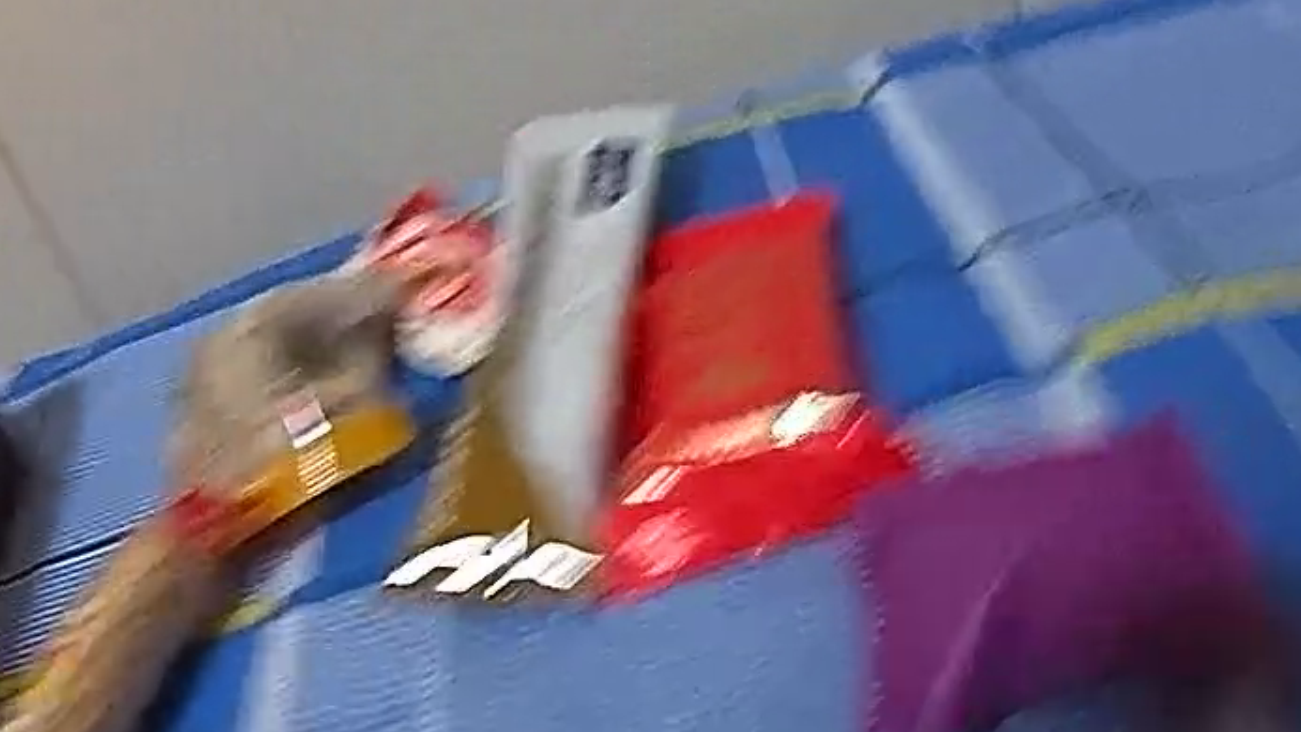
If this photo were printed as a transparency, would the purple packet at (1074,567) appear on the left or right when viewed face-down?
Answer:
left
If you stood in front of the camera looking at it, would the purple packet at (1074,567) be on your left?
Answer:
yes
